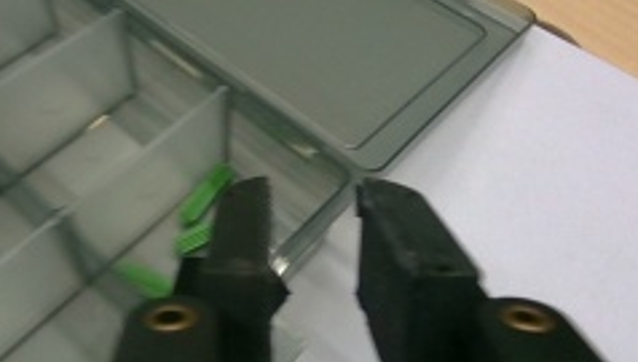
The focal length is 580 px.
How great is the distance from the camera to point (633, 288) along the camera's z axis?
0.677 feet

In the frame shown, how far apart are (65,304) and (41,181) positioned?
4.8 cm

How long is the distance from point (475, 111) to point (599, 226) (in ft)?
0.205

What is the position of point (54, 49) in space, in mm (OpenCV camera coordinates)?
(-82, -41, 176)

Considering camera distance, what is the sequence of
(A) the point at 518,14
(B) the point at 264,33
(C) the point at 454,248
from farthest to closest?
(A) the point at 518,14 > (B) the point at 264,33 > (C) the point at 454,248

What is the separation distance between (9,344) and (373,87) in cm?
15.8

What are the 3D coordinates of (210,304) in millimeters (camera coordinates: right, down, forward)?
(-14, 16, 72)

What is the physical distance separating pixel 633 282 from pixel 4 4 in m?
0.244

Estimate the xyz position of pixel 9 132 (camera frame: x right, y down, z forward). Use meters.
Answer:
(-0.099, -0.016, 0.179)

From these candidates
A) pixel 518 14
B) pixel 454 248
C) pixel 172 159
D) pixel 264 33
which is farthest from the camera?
pixel 518 14

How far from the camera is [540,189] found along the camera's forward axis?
22.4cm

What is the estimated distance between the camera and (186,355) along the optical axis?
0.062 m

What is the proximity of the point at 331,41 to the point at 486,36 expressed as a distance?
0.222 ft

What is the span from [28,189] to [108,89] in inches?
1.89

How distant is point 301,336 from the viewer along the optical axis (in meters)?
0.181

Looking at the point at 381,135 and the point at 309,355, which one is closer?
the point at 309,355

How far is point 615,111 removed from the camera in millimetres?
248

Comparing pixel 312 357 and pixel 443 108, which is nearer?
pixel 312 357

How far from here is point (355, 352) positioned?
0.593 feet

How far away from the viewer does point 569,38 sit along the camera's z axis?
312mm

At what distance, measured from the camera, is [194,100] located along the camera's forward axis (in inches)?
8.63

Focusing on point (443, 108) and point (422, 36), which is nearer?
point (443, 108)

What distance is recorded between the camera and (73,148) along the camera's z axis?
20.5 cm
